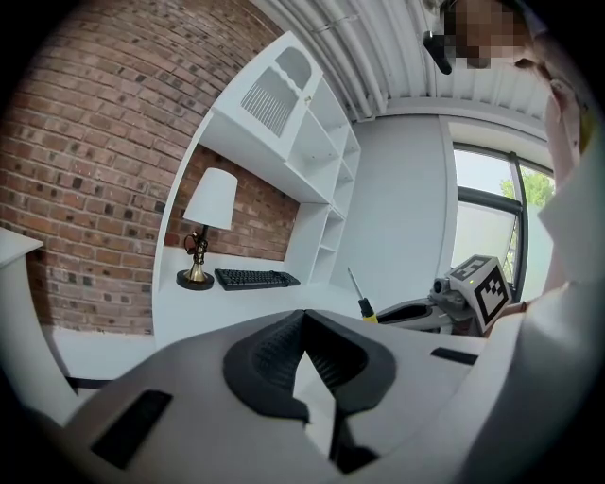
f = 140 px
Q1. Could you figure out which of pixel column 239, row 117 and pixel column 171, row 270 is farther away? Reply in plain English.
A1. Pixel column 171, row 270.

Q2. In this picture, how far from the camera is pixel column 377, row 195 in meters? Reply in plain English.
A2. About 1.146m.

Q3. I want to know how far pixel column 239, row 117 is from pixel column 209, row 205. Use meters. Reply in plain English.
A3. Roughly 0.271m.

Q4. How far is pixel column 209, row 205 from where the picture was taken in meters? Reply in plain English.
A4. 0.367m, roughly.

